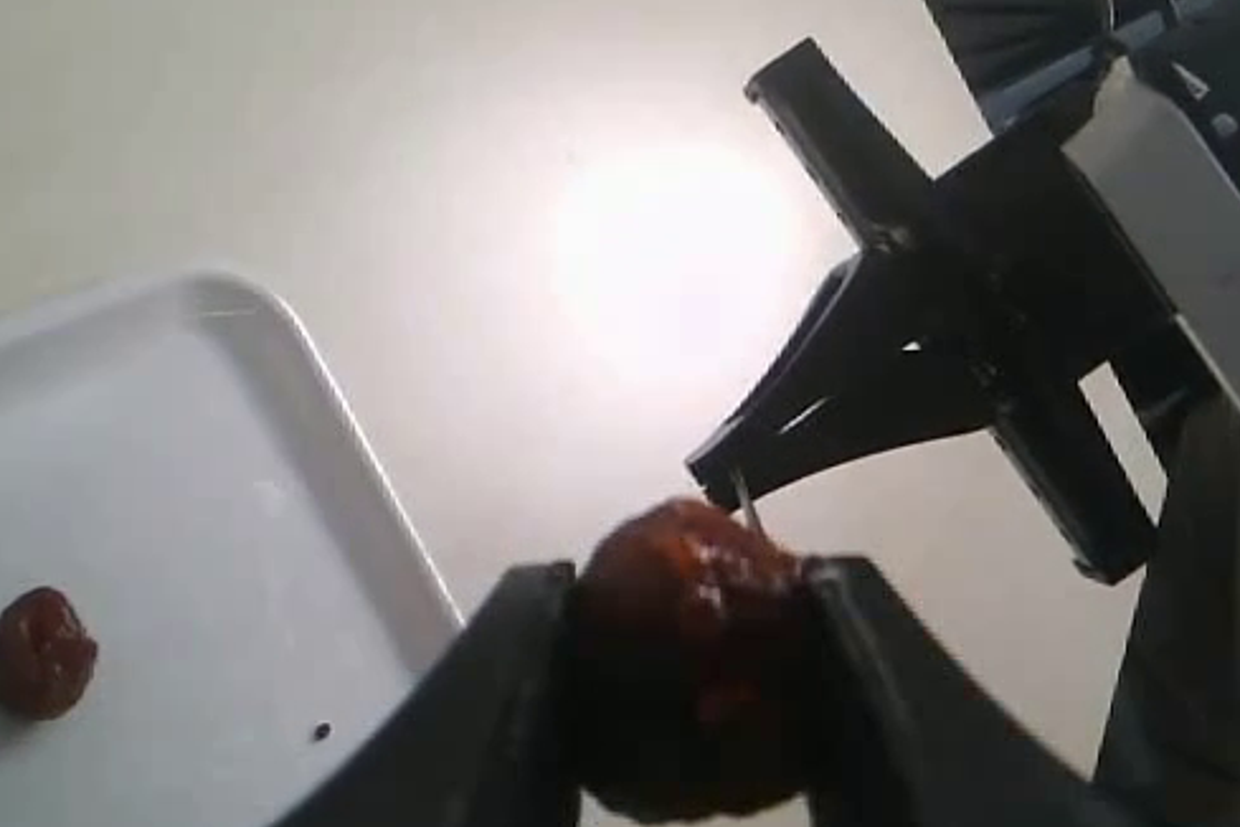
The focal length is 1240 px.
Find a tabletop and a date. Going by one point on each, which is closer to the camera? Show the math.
Tabletop: at (683, 265), depth ≈ 54.9 cm
Date: at (693, 691), depth ≈ 10.6 cm
Comparison: 10.6 < 54.9
Answer: date
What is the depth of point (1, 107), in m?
0.33
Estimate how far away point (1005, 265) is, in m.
0.28
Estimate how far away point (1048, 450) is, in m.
0.28
